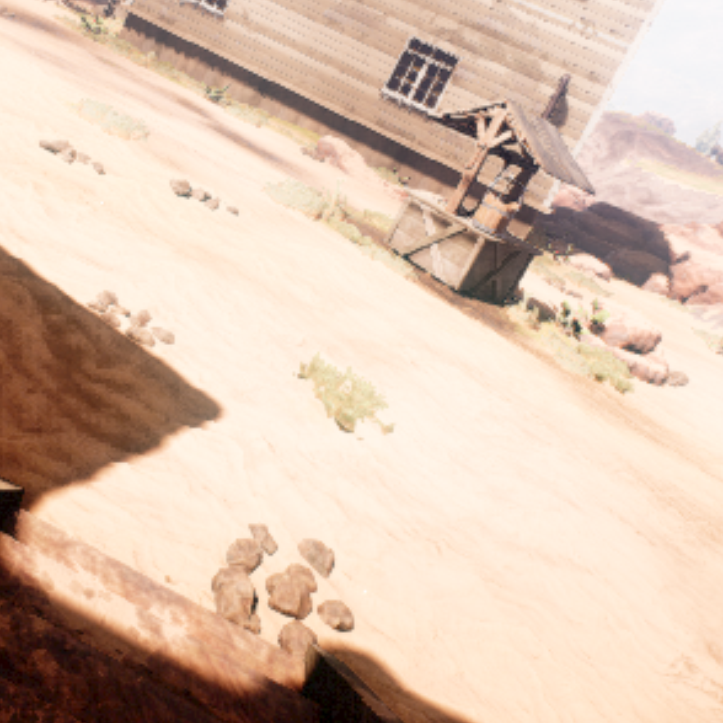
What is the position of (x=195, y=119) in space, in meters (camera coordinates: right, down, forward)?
(-2.94, -4.30, 13.23)

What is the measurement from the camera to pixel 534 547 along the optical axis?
450cm

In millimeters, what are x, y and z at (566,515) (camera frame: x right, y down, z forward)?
(1151, 835, 5118)

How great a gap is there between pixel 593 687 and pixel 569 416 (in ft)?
12.3

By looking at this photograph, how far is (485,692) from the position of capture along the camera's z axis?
3.19 meters

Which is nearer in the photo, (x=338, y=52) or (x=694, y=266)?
(x=338, y=52)

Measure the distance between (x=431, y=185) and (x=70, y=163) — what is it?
45.0 feet

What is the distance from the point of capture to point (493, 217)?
9.70 m

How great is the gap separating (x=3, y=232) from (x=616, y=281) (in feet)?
62.6

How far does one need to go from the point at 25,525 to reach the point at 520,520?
286 cm

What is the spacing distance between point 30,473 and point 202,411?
3.93ft

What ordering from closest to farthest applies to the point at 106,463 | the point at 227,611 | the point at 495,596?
1. the point at 227,611
2. the point at 106,463
3. the point at 495,596

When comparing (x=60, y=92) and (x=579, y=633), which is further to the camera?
(x=60, y=92)

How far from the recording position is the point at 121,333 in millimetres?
4131

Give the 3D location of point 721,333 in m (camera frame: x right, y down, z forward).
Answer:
(7.86, -0.86, 19.24)

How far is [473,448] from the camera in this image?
208 inches

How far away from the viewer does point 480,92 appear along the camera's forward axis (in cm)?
1844

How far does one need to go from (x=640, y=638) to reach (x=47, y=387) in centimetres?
296

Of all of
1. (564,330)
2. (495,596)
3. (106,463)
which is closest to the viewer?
(106,463)

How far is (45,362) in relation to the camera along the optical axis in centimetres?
350

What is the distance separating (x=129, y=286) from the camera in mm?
4718

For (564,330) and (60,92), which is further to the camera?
(564,330)

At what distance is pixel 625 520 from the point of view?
5.58 m
